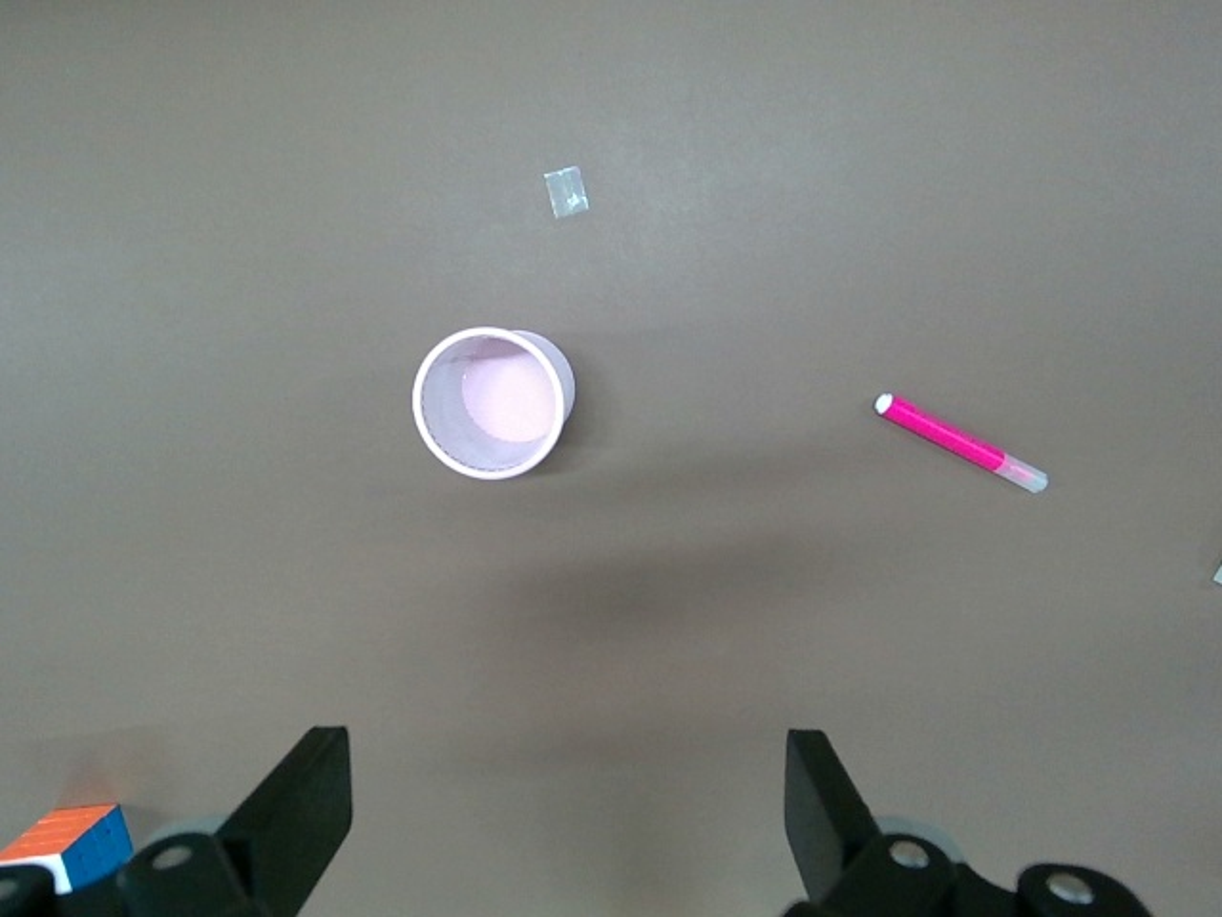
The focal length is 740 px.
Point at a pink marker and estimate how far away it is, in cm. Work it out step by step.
Pixel: (961, 442)
Opposite edges: (876, 399), (1046, 487)
Size in pixels = sqrt((1046 - 876)^2 + (487 - 399)^2) = 191 px
Physical size ≈ 13.8 cm
Depth = focal length * physical size / size in pixels = 740 * 13.8 / 191 = 53.5 cm
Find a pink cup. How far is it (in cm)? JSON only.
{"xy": [493, 404], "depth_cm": 52.5}
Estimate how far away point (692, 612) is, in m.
0.56
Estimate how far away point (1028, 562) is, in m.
0.54
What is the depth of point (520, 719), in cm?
58.5
